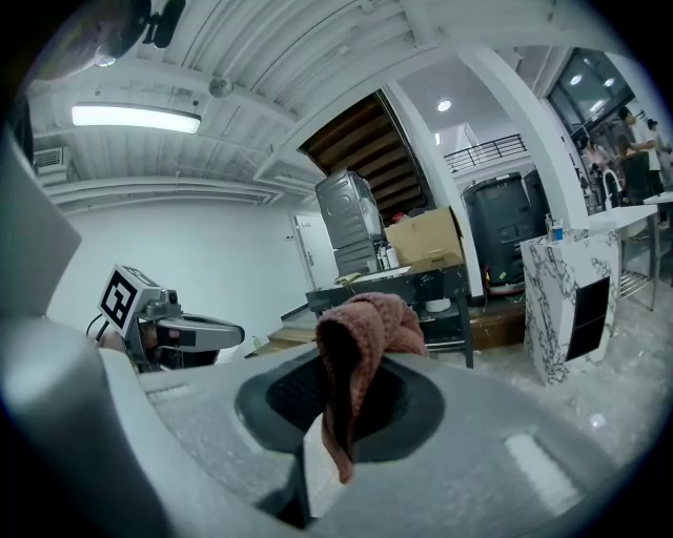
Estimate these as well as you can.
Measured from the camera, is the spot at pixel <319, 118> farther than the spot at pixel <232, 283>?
no
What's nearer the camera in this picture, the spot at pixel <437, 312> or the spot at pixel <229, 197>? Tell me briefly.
The spot at pixel <437, 312>, by the look of it.
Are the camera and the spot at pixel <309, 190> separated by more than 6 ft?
yes
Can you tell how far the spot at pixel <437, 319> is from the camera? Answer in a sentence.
I'd estimate 3.7 ft.
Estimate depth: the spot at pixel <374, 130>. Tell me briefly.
Close to 5.7 ft.
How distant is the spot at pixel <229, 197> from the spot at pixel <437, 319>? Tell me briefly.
About 10.7 ft, straight-line.
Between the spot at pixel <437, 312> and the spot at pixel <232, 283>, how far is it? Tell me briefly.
Looks like 8.9 ft.
